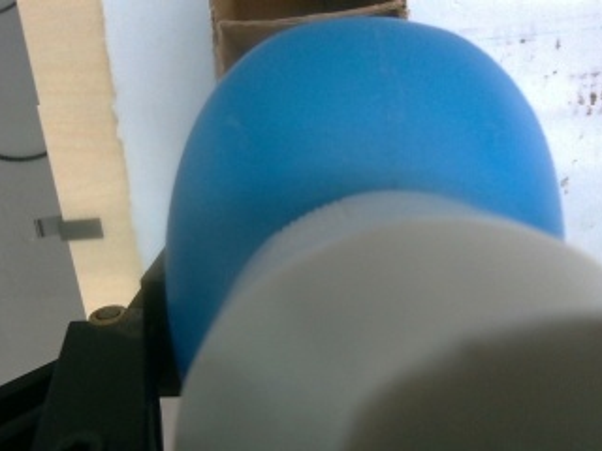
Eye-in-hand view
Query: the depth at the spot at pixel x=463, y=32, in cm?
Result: Approximately 36.0 cm.
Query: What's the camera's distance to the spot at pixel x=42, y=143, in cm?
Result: Around 101.5 cm.
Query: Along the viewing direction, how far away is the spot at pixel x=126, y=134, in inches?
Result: The camera is 15.6 in from the spot at pixel x=126, y=134.
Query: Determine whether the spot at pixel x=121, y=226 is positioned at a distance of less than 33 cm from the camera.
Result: No.
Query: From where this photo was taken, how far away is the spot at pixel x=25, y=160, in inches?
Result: Its depth is about 40.4 in.
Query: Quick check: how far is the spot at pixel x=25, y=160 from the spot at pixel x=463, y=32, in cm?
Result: approx 108.3 cm
